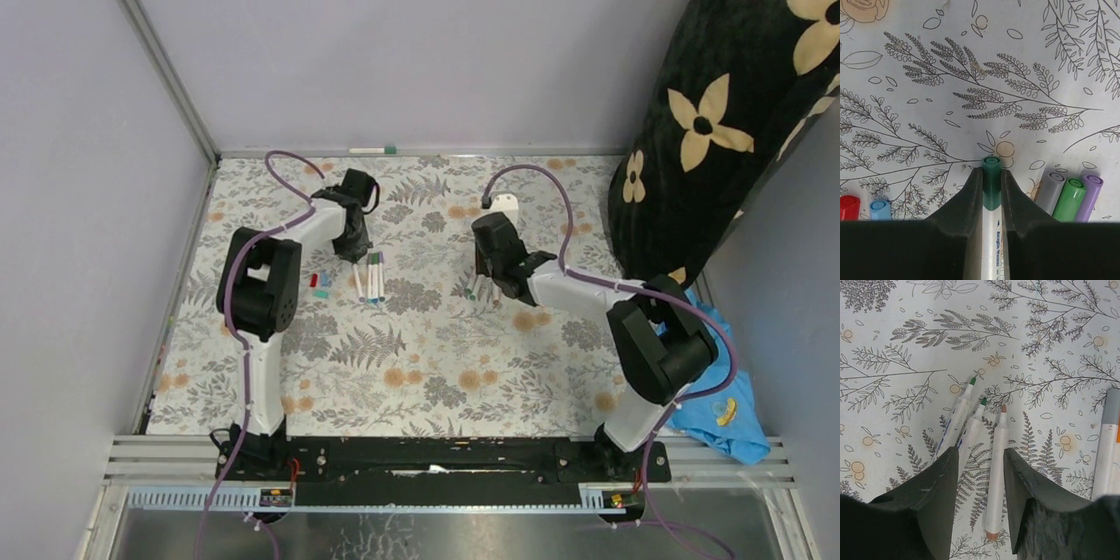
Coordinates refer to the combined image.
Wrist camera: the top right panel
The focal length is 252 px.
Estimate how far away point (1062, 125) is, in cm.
13.8
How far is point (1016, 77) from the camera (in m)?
0.13
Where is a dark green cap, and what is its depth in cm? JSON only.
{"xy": [991, 175], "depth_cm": 14.3}
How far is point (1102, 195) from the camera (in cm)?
15.7
